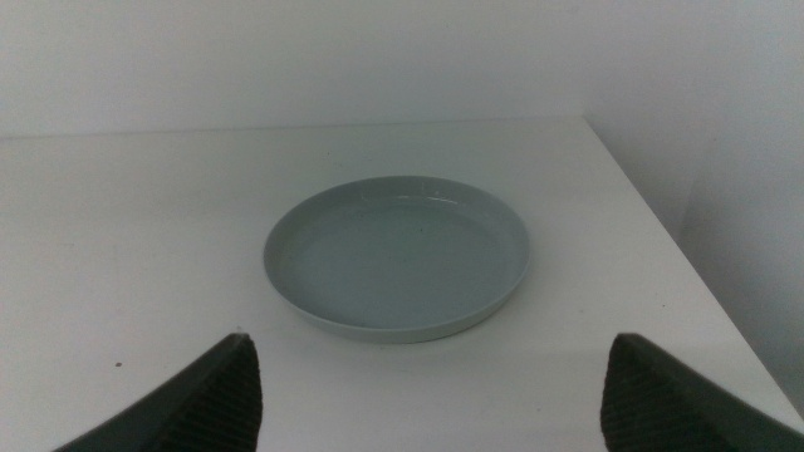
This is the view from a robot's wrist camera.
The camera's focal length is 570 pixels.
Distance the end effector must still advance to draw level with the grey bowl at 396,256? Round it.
I'd say 27 centimeters.

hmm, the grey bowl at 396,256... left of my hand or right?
Confirmed: left.

